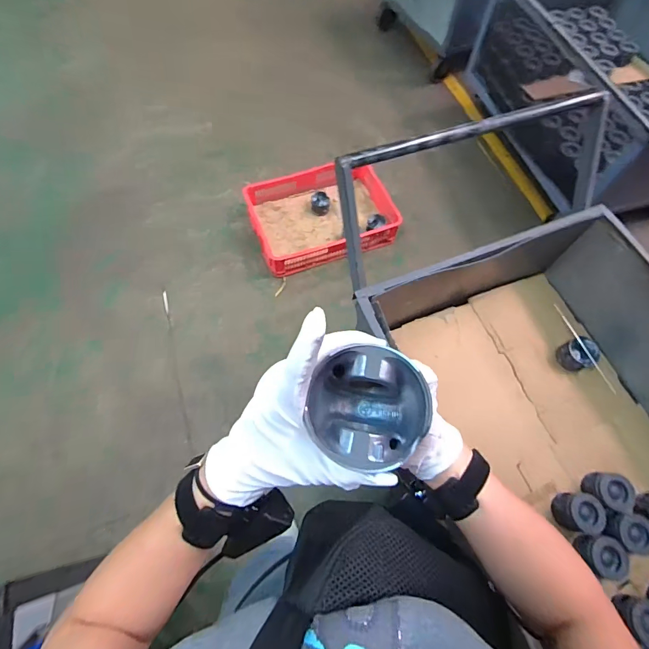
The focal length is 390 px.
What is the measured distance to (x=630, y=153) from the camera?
120.0 cm

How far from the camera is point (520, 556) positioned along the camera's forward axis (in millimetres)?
353

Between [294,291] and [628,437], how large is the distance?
47.72 inches

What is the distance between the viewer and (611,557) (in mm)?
920

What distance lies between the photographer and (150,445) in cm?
136.8

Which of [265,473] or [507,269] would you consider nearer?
[265,473]

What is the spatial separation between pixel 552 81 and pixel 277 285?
152.9 cm

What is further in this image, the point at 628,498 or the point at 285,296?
the point at 285,296

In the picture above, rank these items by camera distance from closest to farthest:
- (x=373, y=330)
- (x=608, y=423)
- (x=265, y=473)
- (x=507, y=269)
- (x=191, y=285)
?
(x=265, y=473), (x=373, y=330), (x=608, y=423), (x=507, y=269), (x=191, y=285)

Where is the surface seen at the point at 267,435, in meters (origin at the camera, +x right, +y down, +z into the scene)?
(-0.041, 0.080, 0.288)

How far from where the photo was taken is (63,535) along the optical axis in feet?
3.960

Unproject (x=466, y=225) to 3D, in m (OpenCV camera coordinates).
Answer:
(0.690, -0.489, 1.858)

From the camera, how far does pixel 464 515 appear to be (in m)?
0.367

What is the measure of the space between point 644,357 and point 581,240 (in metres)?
0.367

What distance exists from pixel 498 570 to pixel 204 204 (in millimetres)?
1882

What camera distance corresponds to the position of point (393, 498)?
0.405 metres

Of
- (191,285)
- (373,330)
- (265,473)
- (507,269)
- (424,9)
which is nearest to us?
(265,473)

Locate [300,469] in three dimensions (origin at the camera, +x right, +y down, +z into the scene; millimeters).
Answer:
(-17, 105, 288)

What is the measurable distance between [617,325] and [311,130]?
1668 millimetres

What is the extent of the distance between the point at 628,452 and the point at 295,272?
1241mm

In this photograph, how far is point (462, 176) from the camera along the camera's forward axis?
183.7 centimetres

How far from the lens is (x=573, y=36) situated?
168.2cm
